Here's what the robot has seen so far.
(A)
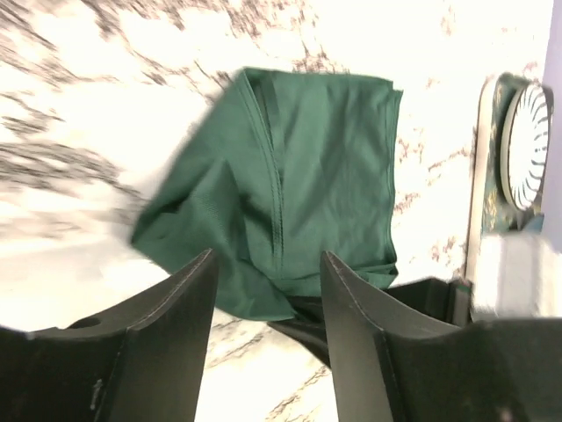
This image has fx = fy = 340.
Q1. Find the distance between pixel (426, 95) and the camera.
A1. Approximately 37.0 centimetres

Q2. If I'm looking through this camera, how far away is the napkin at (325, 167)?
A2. Approximately 28.2 centimetres

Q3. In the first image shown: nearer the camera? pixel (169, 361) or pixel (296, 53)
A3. Pixel (169, 361)

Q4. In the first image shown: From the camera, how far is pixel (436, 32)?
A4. Approximately 36.7 centimetres

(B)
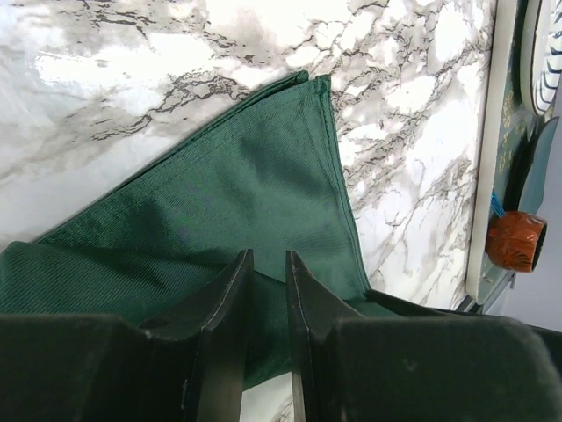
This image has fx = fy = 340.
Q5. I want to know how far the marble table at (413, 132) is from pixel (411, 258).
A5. Approximately 11.7 centimetres

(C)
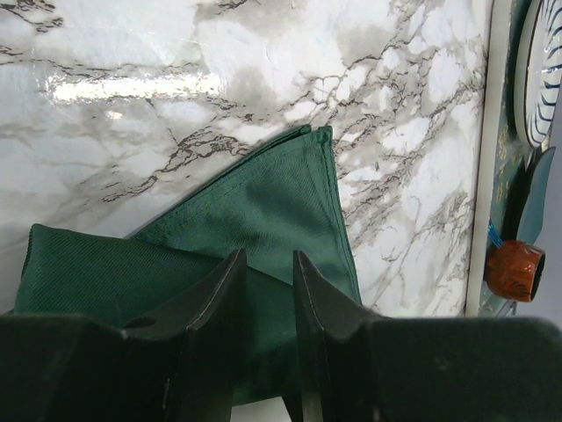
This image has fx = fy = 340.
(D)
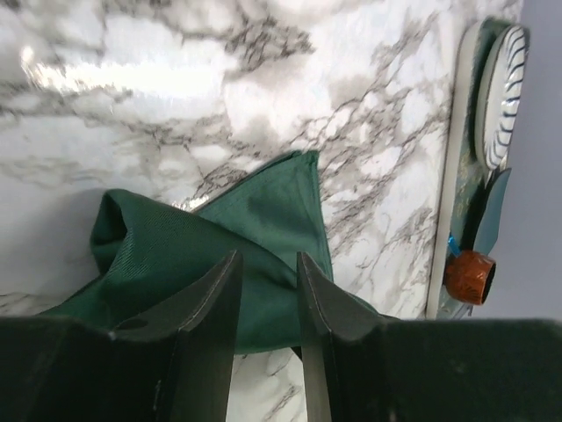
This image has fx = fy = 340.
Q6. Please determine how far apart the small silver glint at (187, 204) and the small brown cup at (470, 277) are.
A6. Approximately 46.1 centimetres

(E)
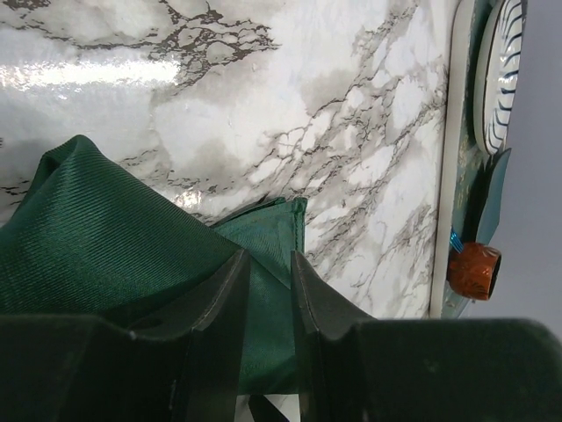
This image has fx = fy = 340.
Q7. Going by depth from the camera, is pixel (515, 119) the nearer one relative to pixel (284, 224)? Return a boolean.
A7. False

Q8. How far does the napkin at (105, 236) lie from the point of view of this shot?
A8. Approximately 11.1 centimetres

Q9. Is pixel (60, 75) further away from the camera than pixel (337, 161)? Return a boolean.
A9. False

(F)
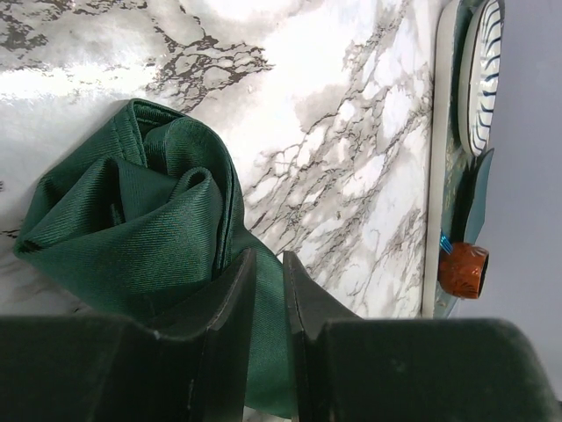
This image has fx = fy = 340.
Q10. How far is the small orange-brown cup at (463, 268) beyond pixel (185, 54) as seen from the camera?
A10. Approximately 33.7 centimetres

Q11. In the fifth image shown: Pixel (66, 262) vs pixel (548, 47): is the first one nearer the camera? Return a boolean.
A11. True

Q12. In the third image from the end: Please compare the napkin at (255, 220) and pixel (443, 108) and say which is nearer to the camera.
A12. The napkin at (255, 220)

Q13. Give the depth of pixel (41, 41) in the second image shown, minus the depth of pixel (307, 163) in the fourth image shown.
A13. -13.5 centimetres

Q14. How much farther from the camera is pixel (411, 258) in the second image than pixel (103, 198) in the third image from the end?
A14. 17.9 centimetres

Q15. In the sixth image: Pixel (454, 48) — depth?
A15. Approximately 39.4 centimetres

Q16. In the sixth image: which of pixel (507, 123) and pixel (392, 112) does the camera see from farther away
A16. Pixel (507, 123)

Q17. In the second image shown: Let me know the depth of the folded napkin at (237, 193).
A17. Approximately 15.6 centimetres

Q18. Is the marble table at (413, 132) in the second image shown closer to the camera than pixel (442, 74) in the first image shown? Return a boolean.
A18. True

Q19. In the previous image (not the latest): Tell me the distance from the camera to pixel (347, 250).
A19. Approximately 26.7 centimetres

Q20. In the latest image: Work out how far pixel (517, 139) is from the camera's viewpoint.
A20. Approximately 60.6 centimetres

